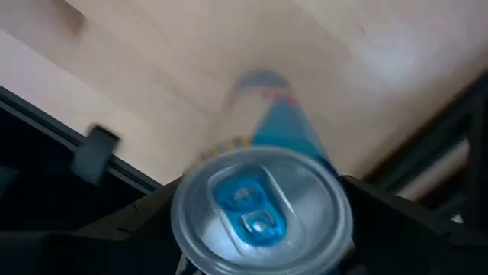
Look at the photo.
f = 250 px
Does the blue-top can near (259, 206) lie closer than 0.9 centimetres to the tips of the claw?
No.
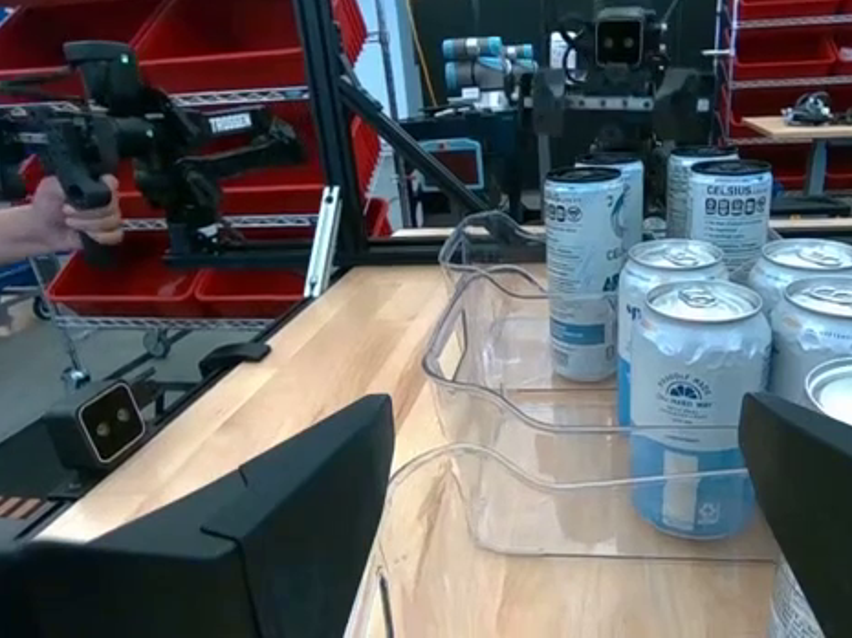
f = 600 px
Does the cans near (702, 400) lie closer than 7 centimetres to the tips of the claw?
No.
